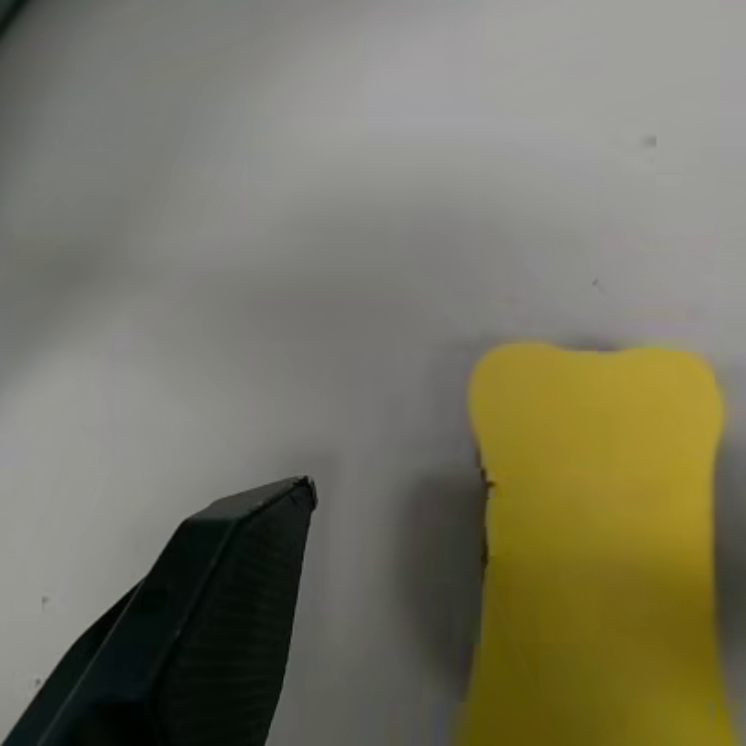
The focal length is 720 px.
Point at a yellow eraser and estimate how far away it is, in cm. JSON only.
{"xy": [596, 712], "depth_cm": 8.8}
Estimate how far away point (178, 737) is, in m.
0.06
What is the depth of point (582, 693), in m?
0.09
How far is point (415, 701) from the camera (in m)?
0.10
